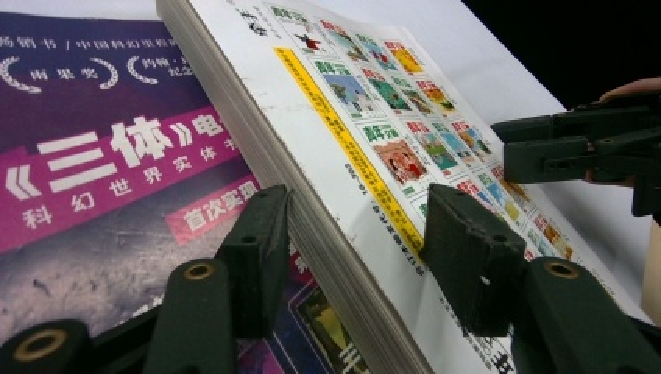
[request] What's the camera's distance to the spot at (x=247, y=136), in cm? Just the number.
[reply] 12.1
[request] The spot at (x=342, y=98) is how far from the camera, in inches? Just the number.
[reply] 6.1
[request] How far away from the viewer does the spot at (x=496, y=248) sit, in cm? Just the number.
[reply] 6.8
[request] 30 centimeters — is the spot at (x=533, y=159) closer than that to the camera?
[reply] yep
